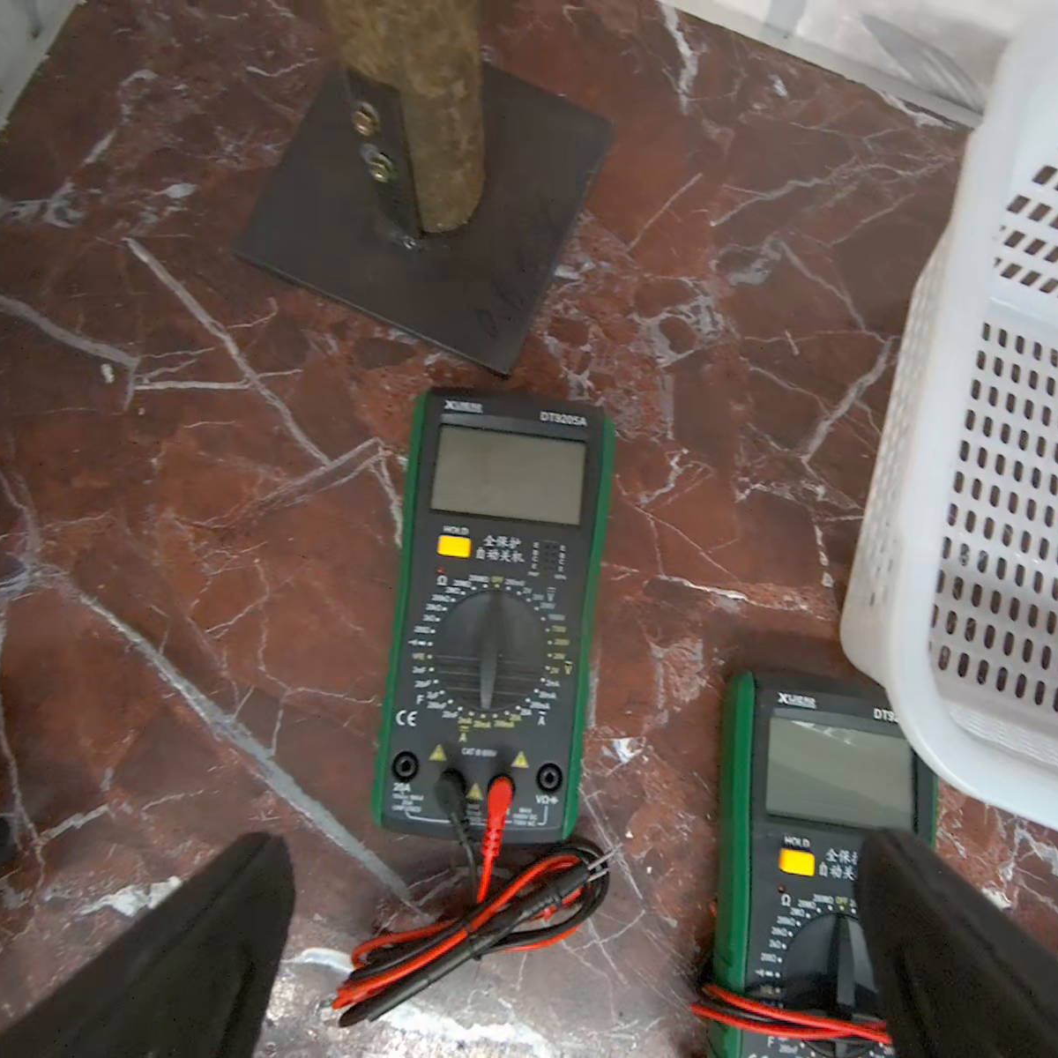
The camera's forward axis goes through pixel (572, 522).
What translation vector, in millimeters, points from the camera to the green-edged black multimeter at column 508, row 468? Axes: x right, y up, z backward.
(-27, 22, -251)

